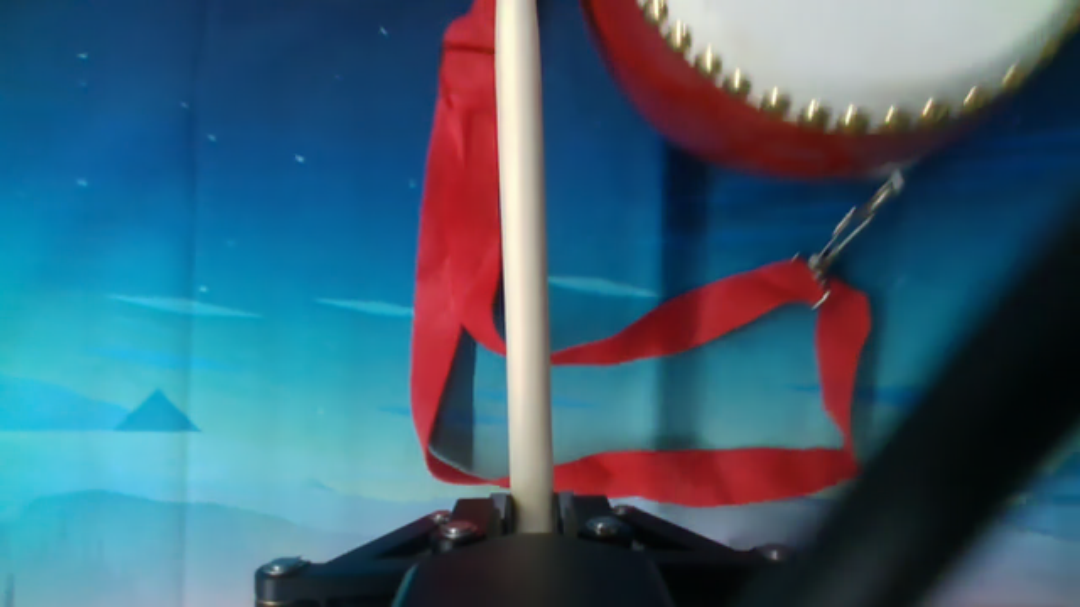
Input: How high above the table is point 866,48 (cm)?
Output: 11.0 centimetres
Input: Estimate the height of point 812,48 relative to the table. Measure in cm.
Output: 11.0 centimetres
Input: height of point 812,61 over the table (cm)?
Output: 11.0 centimetres
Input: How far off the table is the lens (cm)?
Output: 34.1 centimetres
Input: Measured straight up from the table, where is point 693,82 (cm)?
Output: 9.5 centimetres
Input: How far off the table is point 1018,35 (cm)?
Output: 10.8 centimetres
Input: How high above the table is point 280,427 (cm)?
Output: 0.0 centimetres
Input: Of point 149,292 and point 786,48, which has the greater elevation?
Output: point 786,48
